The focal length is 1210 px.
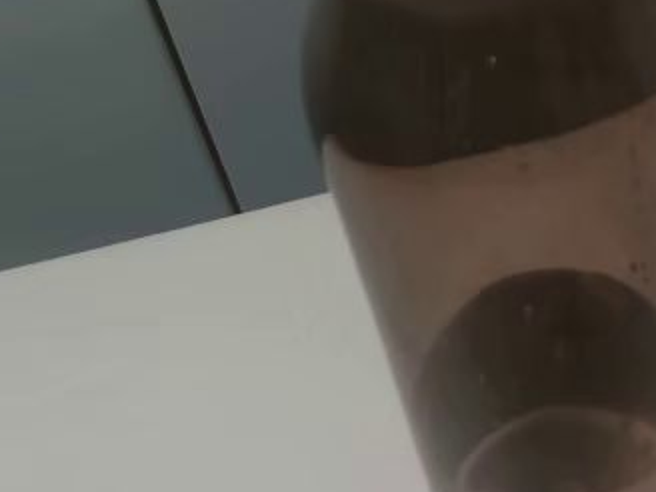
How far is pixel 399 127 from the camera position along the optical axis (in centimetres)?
17.7

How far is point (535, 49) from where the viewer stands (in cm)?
16.6

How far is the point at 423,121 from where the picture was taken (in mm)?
175

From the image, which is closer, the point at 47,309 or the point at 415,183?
the point at 415,183

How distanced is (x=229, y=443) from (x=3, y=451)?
6.9cm

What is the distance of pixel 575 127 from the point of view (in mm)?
174

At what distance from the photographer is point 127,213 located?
1.898ft

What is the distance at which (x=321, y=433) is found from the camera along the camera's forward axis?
0.34 m

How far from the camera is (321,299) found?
1.253 feet

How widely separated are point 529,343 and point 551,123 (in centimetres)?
4.6

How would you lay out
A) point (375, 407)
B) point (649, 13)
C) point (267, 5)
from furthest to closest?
point (267, 5)
point (375, 407)
point (649, 13)

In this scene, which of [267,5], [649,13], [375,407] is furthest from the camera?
[267,5]

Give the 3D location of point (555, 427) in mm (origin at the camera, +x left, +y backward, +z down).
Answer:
(-41, -217, 33)

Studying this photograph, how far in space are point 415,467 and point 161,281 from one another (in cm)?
11.7

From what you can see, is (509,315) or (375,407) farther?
(375,407)

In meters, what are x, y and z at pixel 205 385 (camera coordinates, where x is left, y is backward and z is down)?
(0.037, -0.367, 0.042)

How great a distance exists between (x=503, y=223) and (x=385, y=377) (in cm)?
17.5

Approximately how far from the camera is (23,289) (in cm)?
41.4

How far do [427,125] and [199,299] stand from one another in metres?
0.23

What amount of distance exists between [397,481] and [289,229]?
11.1 centimetres

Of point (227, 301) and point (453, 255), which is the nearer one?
point (453, 255)

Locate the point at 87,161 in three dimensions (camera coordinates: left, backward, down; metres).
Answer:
(0.107, -0.557, -0.037)

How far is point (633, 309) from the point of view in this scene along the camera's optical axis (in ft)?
0.66
